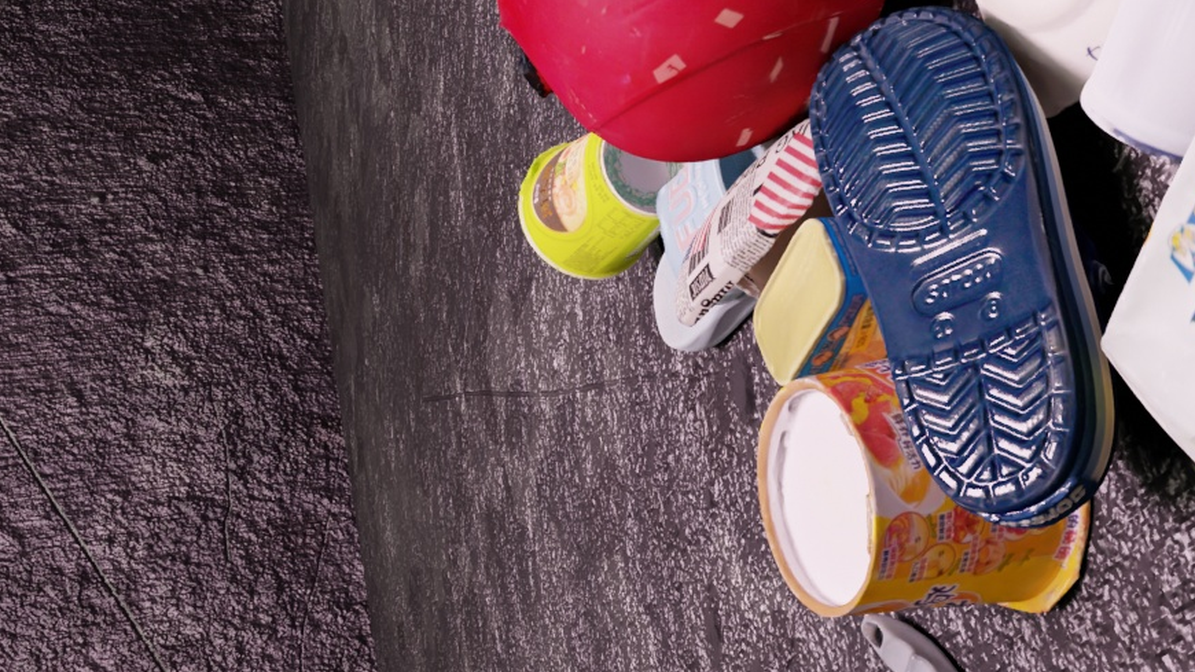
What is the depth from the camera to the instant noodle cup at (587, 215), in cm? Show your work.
Edge pixels: (521, 182), (658, 234)
Actual span parallel to the image plane ≈ 10.8 cm
Span in pixels = √((658 − 521)² + (234 − 182)²) = 147 px
Focal length ≈ 1260 px
Depth = focal length × actual span / span in pixels = 1260 × 10.8 / 147 = 92.6 cm
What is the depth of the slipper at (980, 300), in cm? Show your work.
Edge pixels: (891, 14), (1045, 525)
Actual span parallel to the image plane ≈ 23.5 cm
Span in pixels = √((1045 − 891)² + (525 − 14)²) = 534 px
Depth = focal length × actual span / span in pixels = 1260 × 23.5 / 534 = 55.4 cm
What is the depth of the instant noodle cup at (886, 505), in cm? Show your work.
Edge pixels: (760, 509), (1090, 511)
Actual span parallel to the image plane ≈ 15.7 cm
Span in pixels = √((1090 − 760)² + (511 − 509)²) = 330 px
Depth = focal length × actual span / span in pixels = 1260 × 15.7 / 330 = 59.9 cm
